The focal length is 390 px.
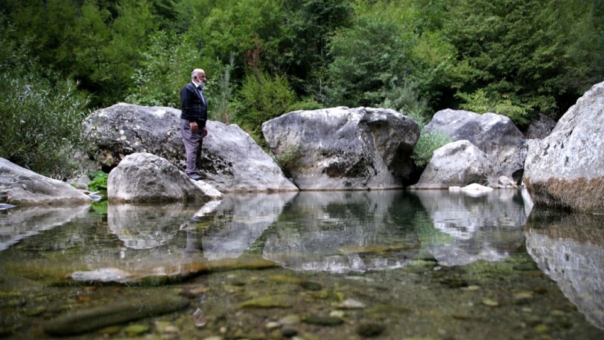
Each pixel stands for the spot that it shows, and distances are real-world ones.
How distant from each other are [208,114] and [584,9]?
81.5ft

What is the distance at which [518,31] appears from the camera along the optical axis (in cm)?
2050

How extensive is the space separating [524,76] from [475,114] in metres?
7.60

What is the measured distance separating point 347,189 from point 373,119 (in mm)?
2353

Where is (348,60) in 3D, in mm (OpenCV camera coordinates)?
(2169, -5094, 17979)

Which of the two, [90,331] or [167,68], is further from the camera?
[167,68]

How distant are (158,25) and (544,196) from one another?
2326cm

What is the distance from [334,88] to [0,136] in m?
13.8

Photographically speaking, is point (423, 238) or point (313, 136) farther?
point (313, 136)

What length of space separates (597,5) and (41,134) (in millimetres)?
25522

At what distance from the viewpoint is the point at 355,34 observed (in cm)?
1856

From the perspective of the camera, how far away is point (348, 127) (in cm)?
1163

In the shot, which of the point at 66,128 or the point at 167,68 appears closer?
the point at 66,128

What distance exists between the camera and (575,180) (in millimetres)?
4112

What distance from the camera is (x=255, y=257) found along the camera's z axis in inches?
82.6

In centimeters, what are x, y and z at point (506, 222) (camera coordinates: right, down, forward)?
(190, 48, 355)

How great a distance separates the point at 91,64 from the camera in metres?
16.4

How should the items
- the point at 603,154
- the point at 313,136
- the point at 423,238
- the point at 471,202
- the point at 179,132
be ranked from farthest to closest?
the point at 313,136 → the point at 179,132 → the point at 471,202 → the point at 603,154 → the point at 423,238

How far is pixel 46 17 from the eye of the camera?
16464mm

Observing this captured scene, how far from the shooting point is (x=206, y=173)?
31.6 feet

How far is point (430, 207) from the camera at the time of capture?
5.37 meters

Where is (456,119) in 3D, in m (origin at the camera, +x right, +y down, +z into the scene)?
(6.32, -2.08, 15.73)

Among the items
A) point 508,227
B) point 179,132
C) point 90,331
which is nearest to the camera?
point 90,331
